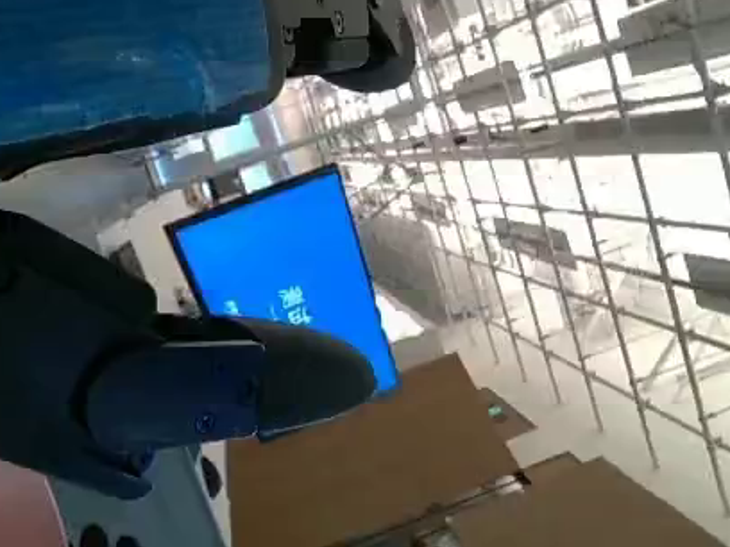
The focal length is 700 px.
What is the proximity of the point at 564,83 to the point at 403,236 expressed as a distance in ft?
7.855

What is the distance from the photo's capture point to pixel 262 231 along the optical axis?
4.371 feet

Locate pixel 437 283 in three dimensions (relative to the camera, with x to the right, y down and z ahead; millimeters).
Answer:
(609, 77, 6170)

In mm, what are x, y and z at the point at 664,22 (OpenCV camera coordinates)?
(1274, -1078, 3087)

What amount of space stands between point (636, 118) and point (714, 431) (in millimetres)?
1569

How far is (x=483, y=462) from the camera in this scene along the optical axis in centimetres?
411.5

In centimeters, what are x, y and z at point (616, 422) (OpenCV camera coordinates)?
(148.9, 88.7, 442.7)

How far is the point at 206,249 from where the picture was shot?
1.301 metres

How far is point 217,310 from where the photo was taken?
1.349 meters

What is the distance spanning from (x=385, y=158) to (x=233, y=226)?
15.280 feet

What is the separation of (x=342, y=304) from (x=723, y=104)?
2.184m

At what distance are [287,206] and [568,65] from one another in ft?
9.575

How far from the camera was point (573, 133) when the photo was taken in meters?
3.939

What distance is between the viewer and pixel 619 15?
10.978 feet

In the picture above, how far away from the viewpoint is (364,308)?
1.477 metres

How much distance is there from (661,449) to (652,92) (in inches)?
77.61

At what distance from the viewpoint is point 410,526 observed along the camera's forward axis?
3801 mm

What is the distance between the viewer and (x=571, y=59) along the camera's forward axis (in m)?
3.745
